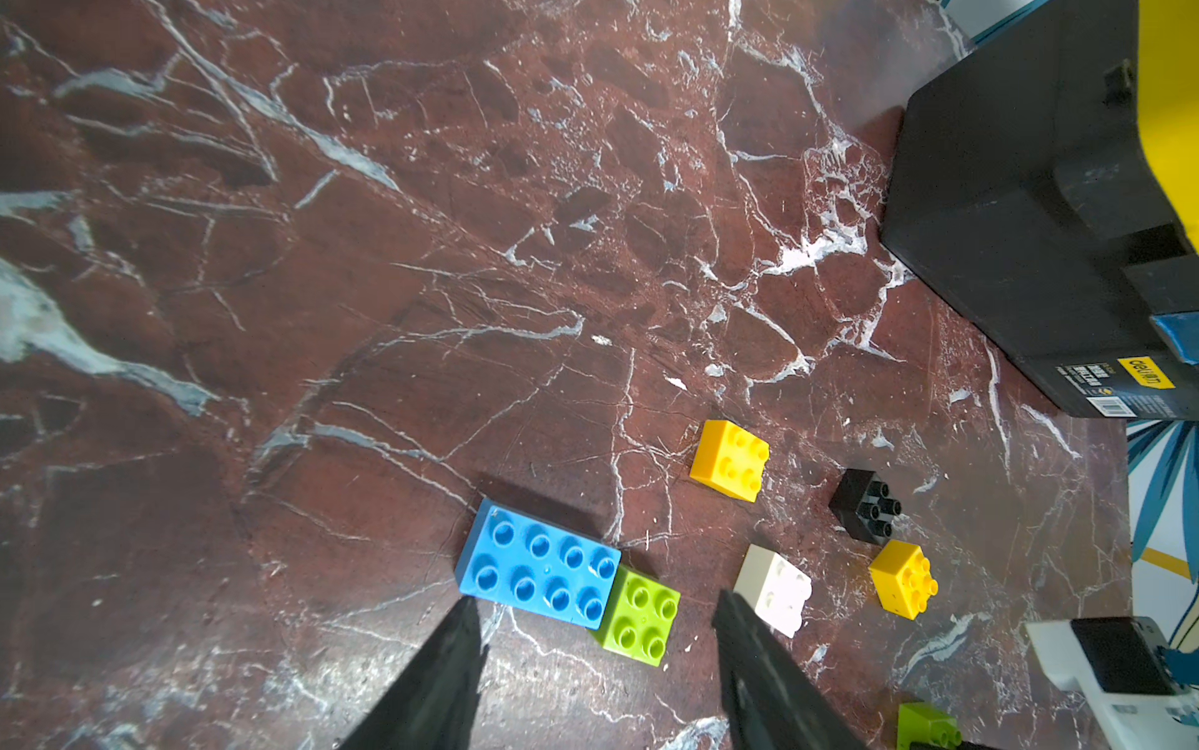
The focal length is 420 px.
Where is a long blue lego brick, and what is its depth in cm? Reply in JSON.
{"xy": [531, 566], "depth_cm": 17.2}
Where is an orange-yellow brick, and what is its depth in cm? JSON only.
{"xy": [730, 457], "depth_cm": 21.9}
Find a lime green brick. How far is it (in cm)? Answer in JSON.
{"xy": [643, 605], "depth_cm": 18.7}
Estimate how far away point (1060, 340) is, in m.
0.34
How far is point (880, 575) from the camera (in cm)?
28.1
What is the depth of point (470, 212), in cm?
19.3
